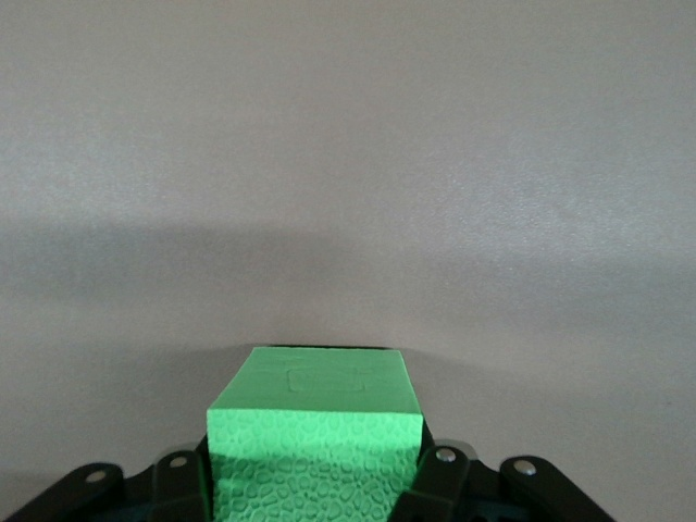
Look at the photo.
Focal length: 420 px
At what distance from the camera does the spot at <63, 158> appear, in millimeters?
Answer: approx. 175 mm
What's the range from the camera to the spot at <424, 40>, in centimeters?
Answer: approx. 17.4 cm
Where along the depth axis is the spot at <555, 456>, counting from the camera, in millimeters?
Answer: approx. 185 mm
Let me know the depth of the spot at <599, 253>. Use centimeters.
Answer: approx. 18.0 cm
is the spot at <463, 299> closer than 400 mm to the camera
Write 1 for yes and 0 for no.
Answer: 1
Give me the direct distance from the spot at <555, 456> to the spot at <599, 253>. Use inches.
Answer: approx. 3.6 in
